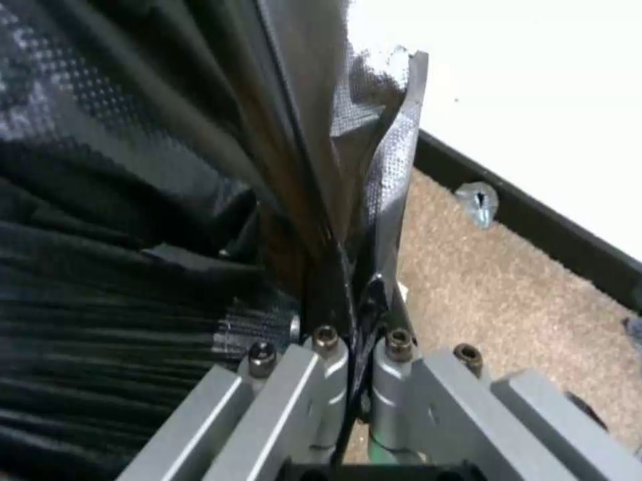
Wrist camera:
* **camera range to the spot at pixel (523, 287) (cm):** 45
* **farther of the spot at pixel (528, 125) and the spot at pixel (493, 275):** spot at pixel (493, 275)
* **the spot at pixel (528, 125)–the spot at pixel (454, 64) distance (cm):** 10
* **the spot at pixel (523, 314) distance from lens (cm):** 43
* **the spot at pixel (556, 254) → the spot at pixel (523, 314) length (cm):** 9
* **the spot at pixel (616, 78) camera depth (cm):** 30
